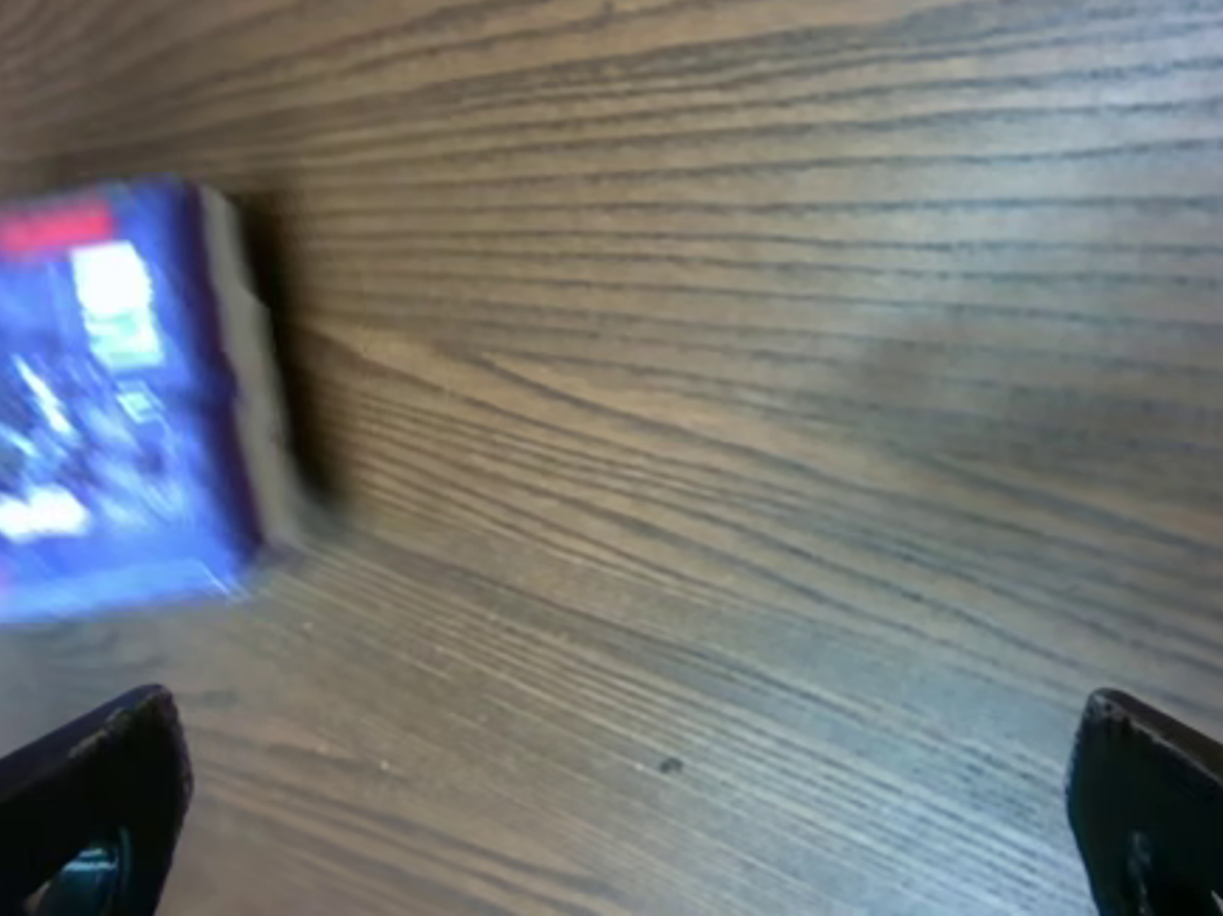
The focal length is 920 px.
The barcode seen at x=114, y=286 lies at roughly 0.272 metres from the camera.
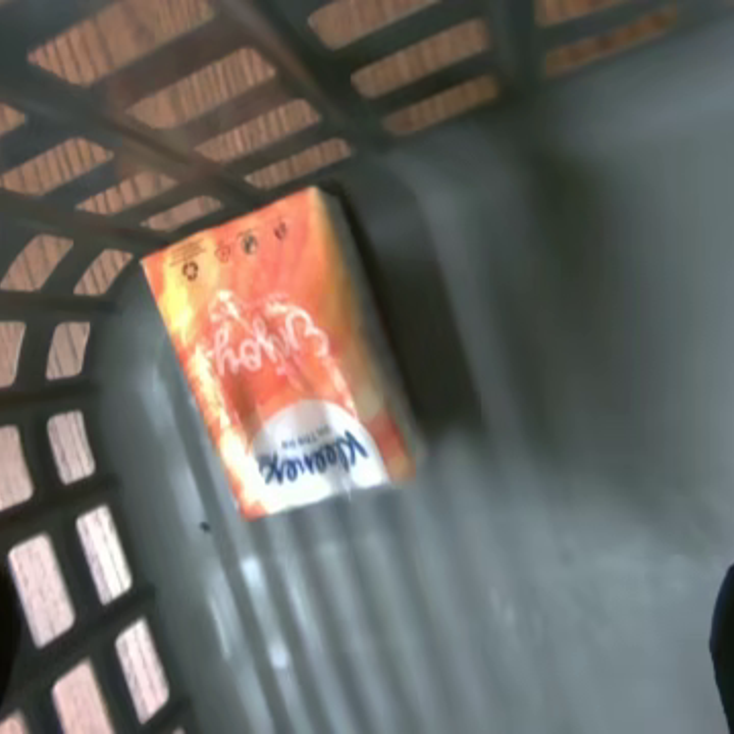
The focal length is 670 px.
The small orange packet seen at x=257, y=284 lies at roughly 0.163 metres from the camera.
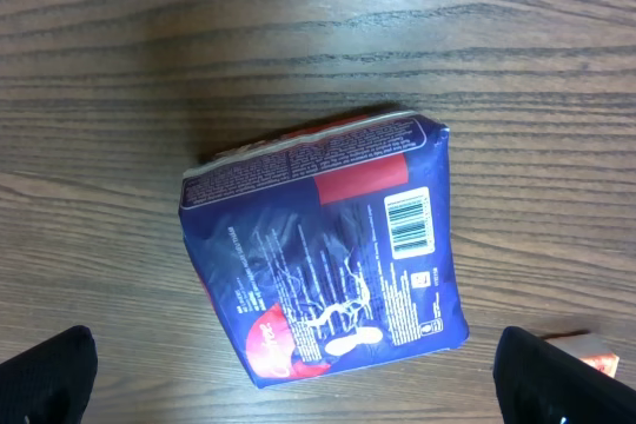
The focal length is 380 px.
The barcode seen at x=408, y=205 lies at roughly 0.160 metres from the camera.
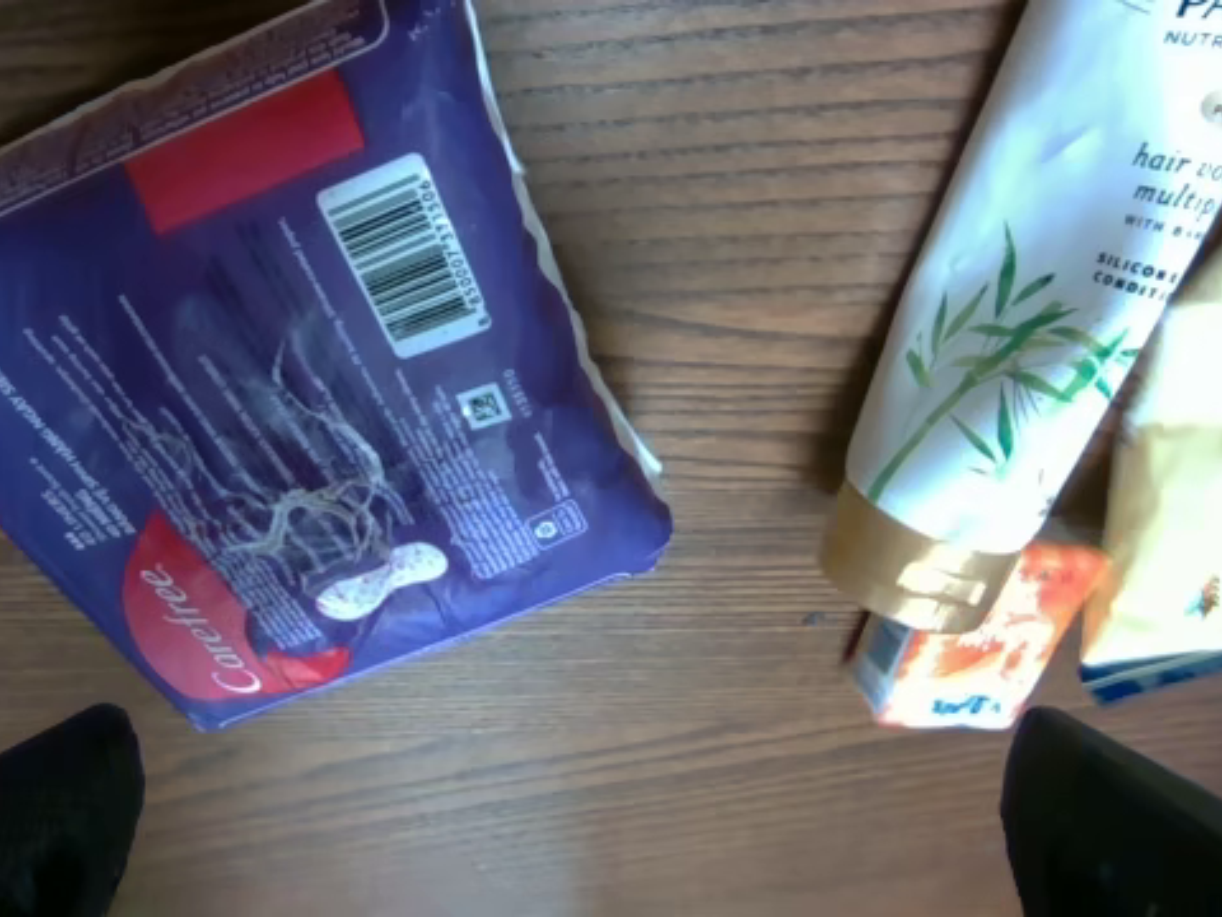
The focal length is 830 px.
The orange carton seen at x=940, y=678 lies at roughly 0.263 metres from the camera.
